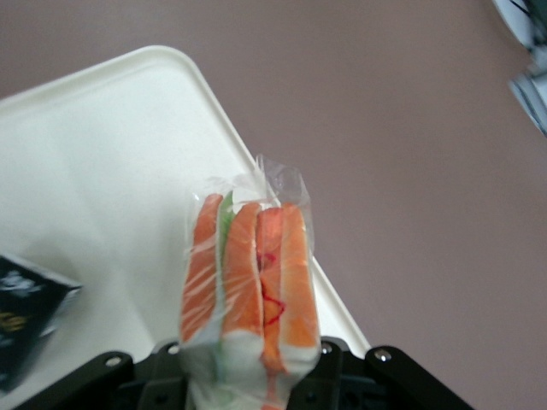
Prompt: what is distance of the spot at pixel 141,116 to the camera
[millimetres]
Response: Roughly 281 millimetres.

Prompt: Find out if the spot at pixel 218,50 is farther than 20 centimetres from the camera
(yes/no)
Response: Yes.

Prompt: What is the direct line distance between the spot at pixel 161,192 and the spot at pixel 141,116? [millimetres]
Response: Roughly 69 millimetres.

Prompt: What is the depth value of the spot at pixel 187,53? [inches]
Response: Roughly 11.9 inches.

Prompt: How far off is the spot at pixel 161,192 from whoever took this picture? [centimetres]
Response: Roughly 27.4 centimetres.

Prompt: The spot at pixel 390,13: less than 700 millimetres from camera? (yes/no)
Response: Yes.

